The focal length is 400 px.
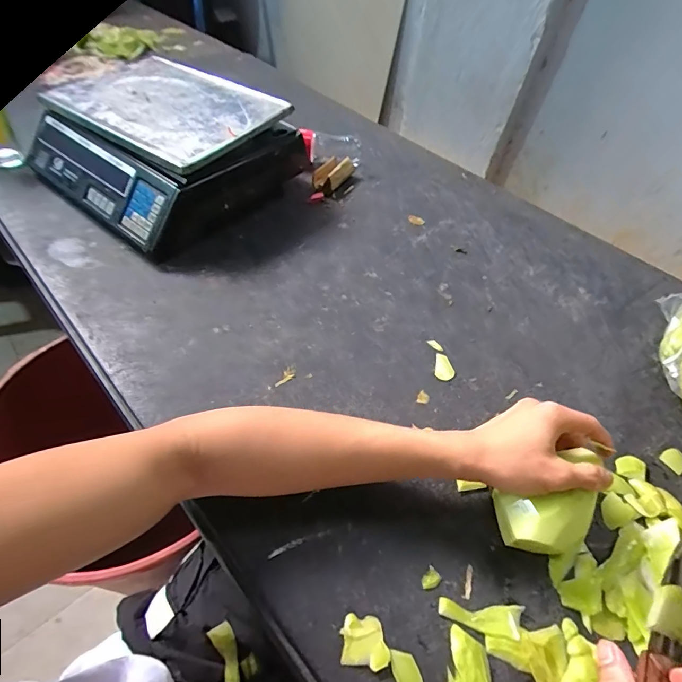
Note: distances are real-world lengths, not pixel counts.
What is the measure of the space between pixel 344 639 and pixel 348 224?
554 mm

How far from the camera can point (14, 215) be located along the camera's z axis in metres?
0.605

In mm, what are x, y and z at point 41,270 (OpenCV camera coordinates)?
(-404, -95, 535)

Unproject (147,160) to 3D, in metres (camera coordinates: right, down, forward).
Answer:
(-0.270, -0.251, 0.553)

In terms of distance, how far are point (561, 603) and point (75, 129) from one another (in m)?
0.851

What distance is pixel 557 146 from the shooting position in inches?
48.76

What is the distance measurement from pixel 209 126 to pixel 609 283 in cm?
64.6

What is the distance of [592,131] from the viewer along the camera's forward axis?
118.4cm

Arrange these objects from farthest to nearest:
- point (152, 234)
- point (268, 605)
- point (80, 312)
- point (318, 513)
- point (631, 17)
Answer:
point (631, 17) → point (152, 234) → point (80, 312) → point (318, 513) → point (268, 605)

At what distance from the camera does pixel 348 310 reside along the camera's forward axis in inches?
21.14

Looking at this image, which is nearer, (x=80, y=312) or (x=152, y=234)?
(x=80, y=312)

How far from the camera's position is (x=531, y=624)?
32.5cm

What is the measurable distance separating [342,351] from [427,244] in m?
0.269

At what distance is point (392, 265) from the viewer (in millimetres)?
600

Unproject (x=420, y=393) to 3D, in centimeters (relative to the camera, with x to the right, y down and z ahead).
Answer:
(9.2, 6.1, 46.1)

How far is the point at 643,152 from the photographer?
3.775ft

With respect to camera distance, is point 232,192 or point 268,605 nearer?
point 268,605

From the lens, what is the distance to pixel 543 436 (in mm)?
325

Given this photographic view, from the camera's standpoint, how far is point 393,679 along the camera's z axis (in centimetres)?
29.6

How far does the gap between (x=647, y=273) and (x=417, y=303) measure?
38.0cm

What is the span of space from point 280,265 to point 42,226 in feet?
1.218

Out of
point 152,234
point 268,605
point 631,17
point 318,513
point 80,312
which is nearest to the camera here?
point 268,605

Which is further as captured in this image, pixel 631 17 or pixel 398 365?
pixel 631 17
